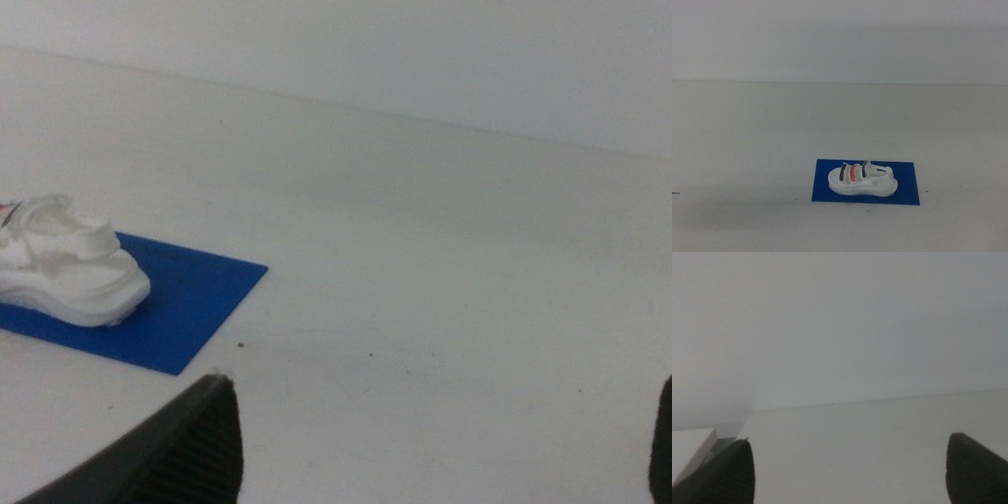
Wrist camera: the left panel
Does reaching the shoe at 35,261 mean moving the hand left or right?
Left
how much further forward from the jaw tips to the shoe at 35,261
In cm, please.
21.3cm
